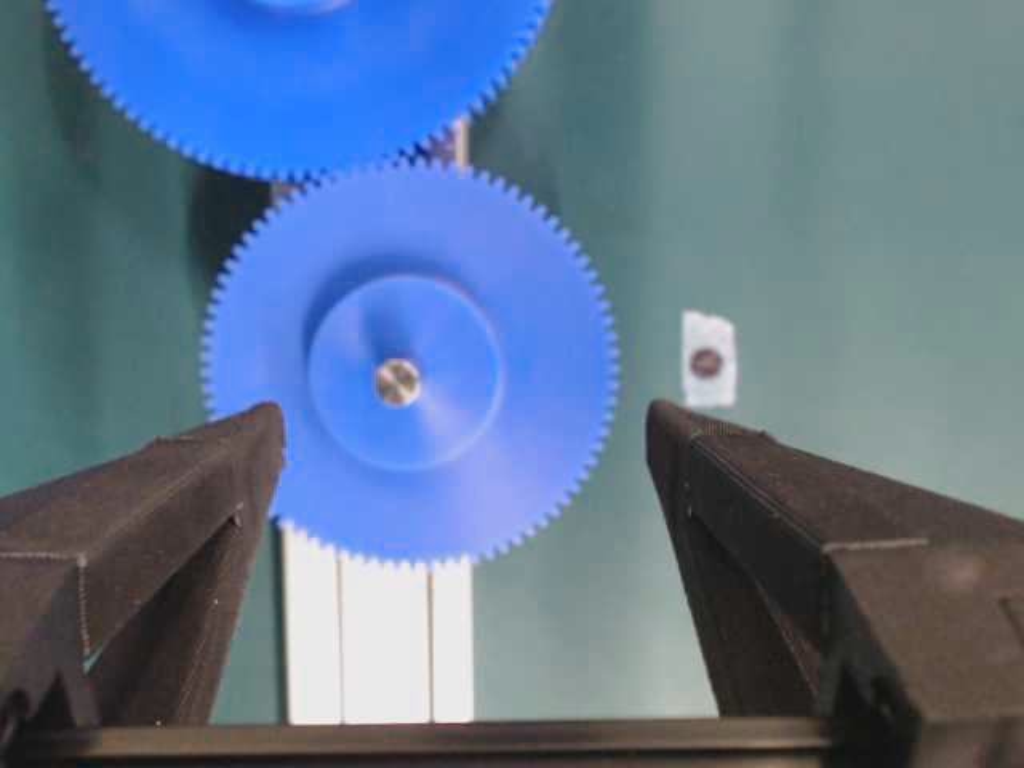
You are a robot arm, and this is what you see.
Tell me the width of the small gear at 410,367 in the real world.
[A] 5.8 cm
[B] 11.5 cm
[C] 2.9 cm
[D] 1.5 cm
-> B
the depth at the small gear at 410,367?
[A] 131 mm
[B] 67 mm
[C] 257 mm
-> C
